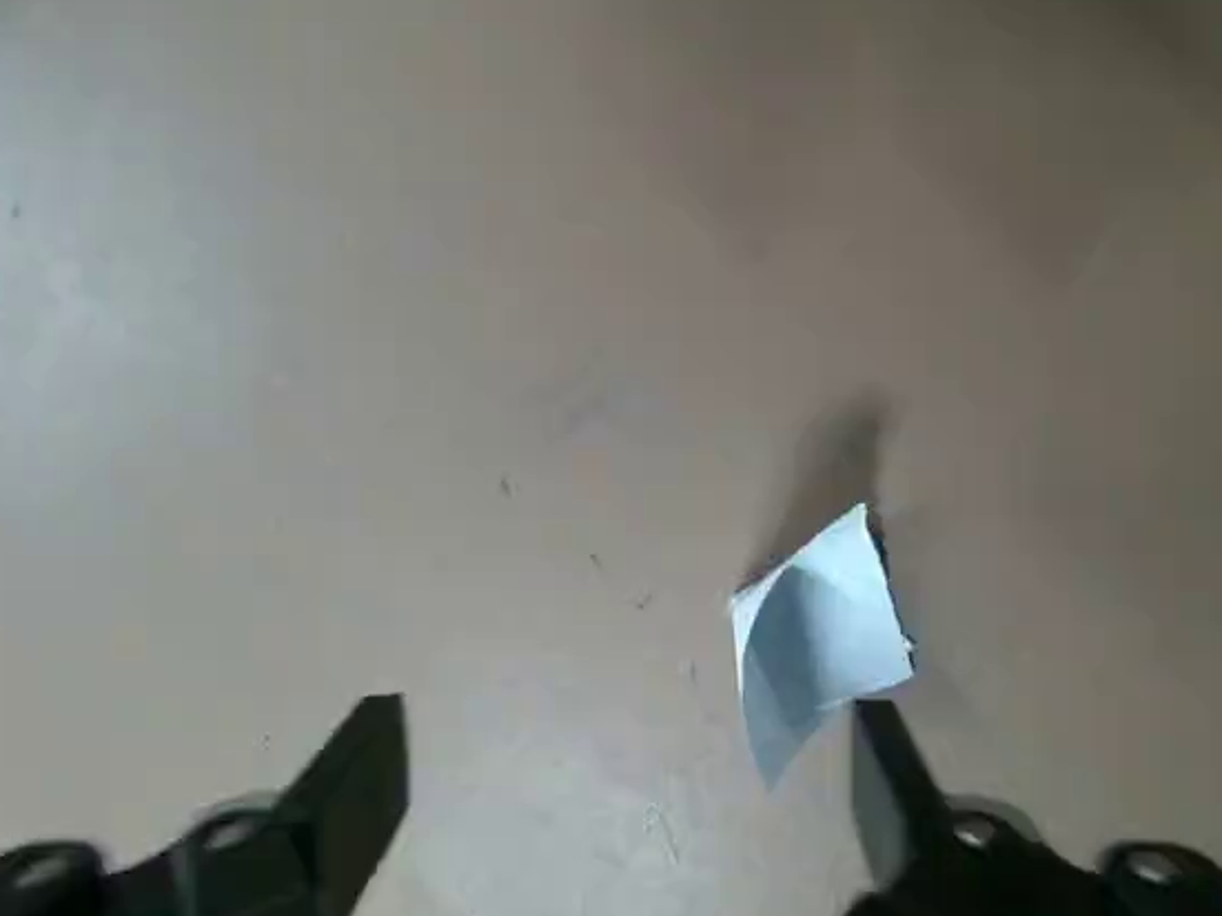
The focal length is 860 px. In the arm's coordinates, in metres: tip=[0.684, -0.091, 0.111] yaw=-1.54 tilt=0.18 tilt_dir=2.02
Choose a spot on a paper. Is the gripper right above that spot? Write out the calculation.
Paper: pixel (819, 639)
Going straight down, the gripper lands at: (712, 533)
Offset right in the image ≈ 0.033 m
Offset up in the image ≈ -0.032 m
Image right, in the arm's axes = (cos(yaw), sin(yaw)) = (cos(-1.54), sin(-1.54)) = (0.031, -1.000)
Image up, in the arm's axes = (-sin(yaw), cos(yaw)) = (1.000, 0.031)
Move = offset right · image right + offset up · image up = 0.033 · (0.031, -1.000) + (-0.032) · (1.000, 0.031) = (-0.031, -0.034) m
New position = tip + move = (0.684, -0.091) + (-0.031, -0.034) = (0.653, -0.125) m
Distance to move = √((-0.031)² + (-0.034)²) = 0.046 m
Lined up (within 0.02 m)? 0.046 ≥ 0.02, so no
